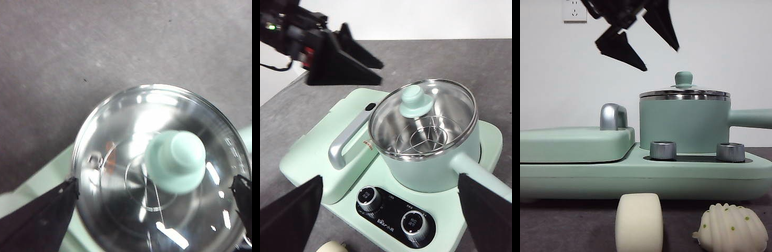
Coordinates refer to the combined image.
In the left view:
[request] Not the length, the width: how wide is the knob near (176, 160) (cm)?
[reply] 4.5 centimetres
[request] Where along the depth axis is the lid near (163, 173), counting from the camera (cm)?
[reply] 17.5 centimetres
